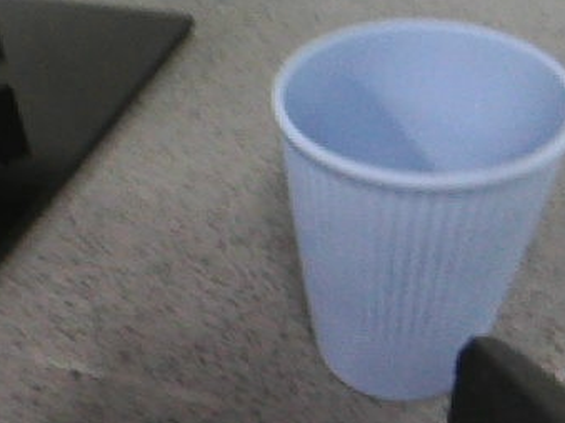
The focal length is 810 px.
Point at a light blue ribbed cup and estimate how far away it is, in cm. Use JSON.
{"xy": [429, 129], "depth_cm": 27.6}
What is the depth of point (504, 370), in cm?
10.1
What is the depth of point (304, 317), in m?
0.31
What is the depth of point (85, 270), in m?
0.33
